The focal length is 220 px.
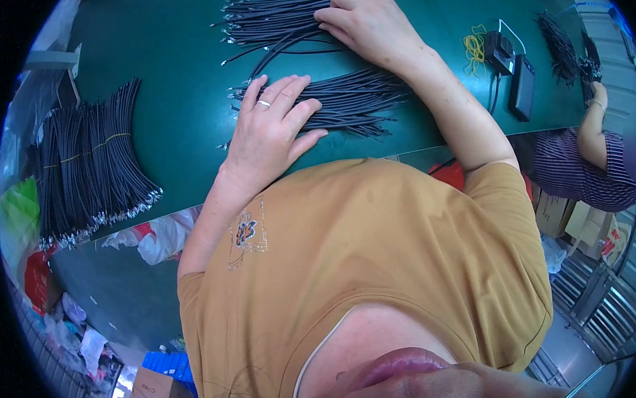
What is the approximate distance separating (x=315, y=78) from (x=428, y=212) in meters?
0.226

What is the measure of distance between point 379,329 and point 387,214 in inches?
4.11

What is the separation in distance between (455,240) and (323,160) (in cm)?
20.8

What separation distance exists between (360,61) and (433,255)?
26.8cm

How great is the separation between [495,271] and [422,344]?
0.088 m

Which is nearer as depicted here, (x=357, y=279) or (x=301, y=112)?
(x=357, y=279)

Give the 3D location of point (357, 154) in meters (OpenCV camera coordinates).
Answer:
(0.059, -0.067, 0.321)

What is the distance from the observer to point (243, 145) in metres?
0.250

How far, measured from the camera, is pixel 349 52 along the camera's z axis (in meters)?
0.263

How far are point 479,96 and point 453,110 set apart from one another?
0.165 m

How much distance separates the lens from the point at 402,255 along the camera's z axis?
169 mm

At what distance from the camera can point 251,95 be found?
9.67 inches

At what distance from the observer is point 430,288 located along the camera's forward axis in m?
0.144

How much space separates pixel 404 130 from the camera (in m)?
0.318

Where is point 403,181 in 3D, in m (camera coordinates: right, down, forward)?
(0.089, -0.018, 0.217)

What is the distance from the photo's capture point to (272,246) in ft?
0.684

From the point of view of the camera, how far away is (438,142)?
33.2 centimetres

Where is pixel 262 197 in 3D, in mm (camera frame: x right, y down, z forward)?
(-66, -2, 255)

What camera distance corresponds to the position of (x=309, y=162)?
0.998 ft
